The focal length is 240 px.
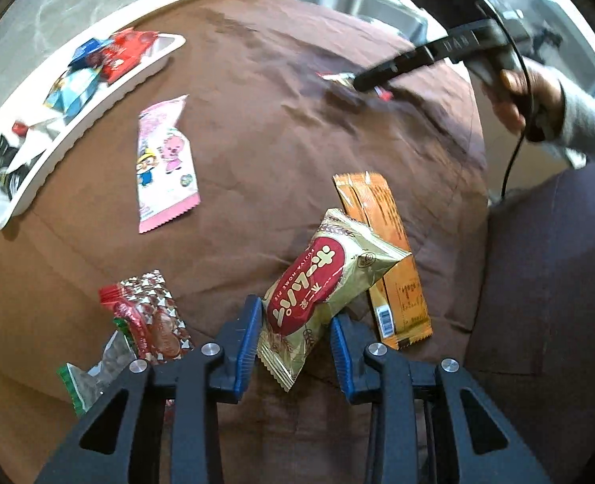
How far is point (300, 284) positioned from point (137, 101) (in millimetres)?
245

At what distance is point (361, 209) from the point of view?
170 mm

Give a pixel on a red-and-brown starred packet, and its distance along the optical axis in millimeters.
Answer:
(157, 315), 116 millimeters

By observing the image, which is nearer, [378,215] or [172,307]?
[172,307]

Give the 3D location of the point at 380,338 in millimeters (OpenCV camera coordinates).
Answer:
(54, 63, 145)

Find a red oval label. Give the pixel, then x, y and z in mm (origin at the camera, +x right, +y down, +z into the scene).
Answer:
[324,279], at (11, 16, 102)

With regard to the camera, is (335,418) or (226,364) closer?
(226,364)

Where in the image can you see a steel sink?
[361,1]

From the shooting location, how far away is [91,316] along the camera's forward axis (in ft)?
0.383

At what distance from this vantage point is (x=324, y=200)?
177 millimetres

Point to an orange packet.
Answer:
[396,264]

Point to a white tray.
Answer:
(102,101)

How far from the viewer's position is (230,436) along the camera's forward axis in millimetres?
111

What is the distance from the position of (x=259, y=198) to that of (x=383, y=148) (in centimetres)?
12.8

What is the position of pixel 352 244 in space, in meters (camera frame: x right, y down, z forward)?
(0.024, 0.001, 0.107)

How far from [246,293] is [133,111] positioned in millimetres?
208

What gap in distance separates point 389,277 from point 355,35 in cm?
40.6

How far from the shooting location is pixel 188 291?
13.9cm

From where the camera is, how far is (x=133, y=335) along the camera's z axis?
4.01 inches

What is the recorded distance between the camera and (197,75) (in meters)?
0.205

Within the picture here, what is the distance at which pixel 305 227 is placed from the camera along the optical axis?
167 millimetres

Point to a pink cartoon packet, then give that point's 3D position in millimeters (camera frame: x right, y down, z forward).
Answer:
(166,164), at (-95, -56, 153)

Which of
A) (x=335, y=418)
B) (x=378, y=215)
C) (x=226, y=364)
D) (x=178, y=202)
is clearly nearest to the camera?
(x=226, y=364)
